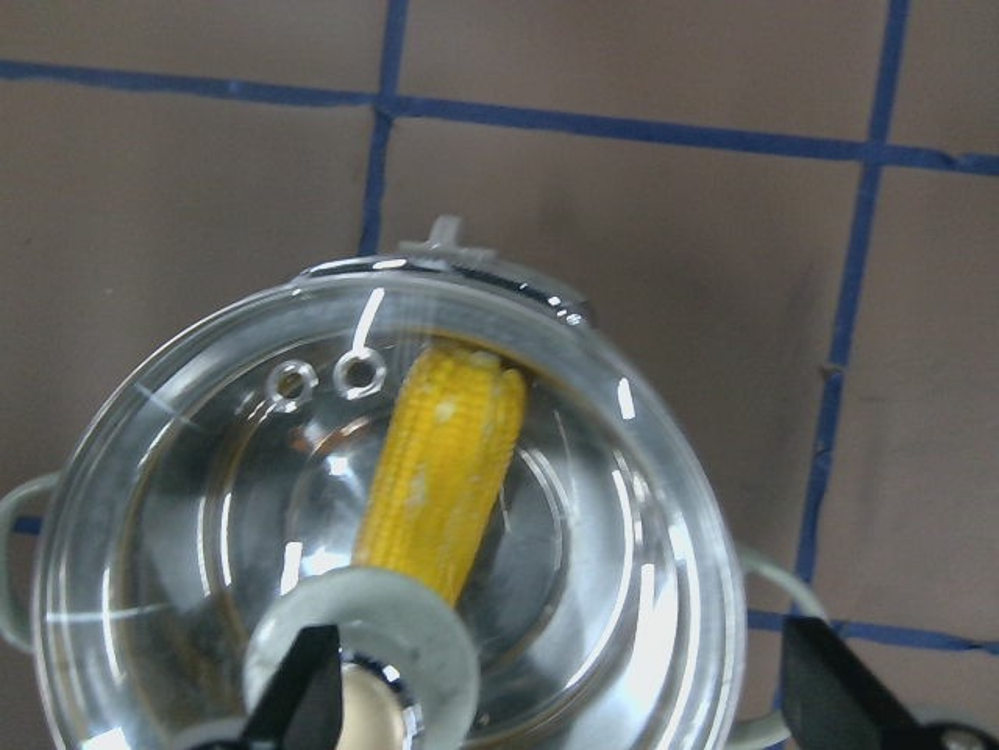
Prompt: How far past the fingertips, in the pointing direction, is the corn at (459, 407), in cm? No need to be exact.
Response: Approximately 12 cm.

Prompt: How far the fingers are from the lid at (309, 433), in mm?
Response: Approximately 191 mm.

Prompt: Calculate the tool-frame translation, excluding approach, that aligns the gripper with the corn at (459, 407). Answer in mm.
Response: 29 mm left; 36 mm up.

